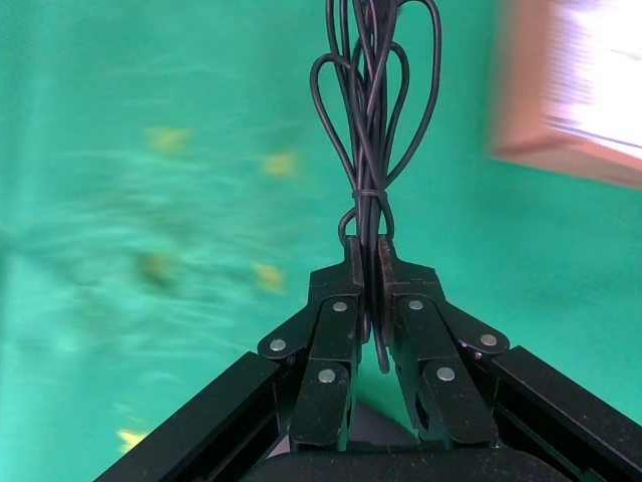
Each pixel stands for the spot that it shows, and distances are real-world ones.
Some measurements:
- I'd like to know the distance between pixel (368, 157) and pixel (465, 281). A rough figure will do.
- 19 cm.
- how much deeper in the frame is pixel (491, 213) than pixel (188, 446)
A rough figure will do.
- 23 cm.
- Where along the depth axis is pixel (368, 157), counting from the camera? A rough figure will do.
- 14 cm.
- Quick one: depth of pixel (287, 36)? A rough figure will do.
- 25 cm.
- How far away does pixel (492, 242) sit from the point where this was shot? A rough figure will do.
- 30 cm.
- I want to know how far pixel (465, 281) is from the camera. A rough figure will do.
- 30 cm.
